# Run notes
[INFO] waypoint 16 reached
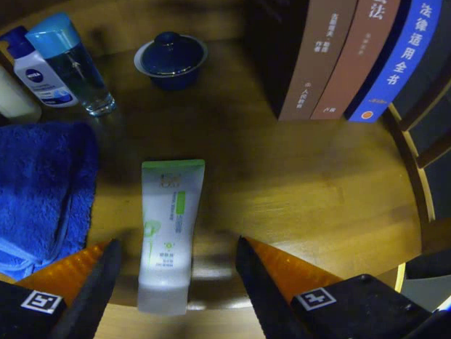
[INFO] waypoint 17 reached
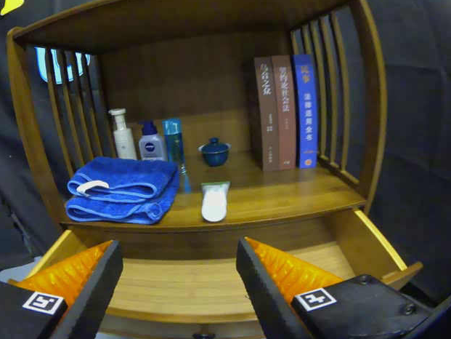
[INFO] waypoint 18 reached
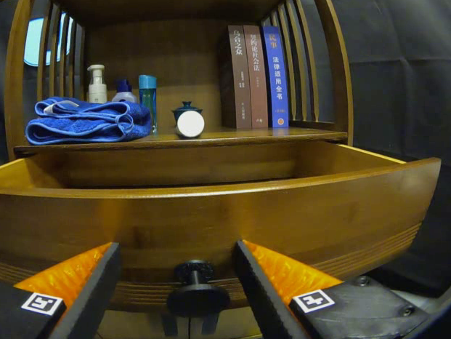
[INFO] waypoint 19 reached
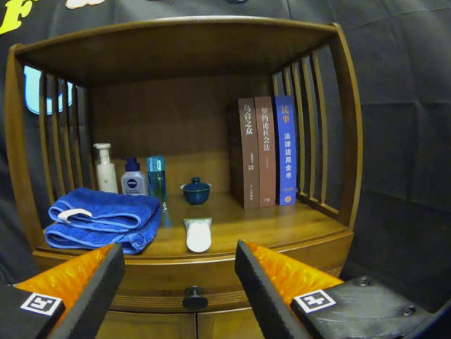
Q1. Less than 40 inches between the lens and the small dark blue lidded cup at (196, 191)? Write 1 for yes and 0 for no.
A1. 1

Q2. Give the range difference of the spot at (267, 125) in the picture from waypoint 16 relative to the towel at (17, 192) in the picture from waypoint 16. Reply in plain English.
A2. The spot at (267, 125) in the picture from waypoint 16 is 4.0 inches farther back.

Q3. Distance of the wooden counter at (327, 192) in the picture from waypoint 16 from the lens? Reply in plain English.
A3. 8.1 inches, roughly.

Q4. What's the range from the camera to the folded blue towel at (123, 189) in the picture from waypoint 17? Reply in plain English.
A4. About 14.4 inches.

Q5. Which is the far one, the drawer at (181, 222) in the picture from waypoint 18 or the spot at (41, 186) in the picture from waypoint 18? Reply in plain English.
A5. The spot at (41, 186) in the picture from waypoint 18 is further.

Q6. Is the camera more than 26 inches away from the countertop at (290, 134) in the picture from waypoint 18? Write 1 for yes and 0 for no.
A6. 0

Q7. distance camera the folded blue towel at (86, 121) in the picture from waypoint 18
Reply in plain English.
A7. The camera is 11.0 inches from the folded blue towel at (86, 121) in the picture from waypoint 18.

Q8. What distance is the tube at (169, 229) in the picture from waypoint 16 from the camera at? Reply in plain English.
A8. Around 7.2 inches.

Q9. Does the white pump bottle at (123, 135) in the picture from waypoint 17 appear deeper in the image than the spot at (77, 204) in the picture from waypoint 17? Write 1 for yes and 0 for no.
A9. 1

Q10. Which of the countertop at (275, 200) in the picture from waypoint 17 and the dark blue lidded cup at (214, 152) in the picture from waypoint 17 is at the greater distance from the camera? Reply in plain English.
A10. That would be the dark blue lidded cup.

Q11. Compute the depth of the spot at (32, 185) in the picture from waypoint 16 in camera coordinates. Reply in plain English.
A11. Roughly 5.4 inches.

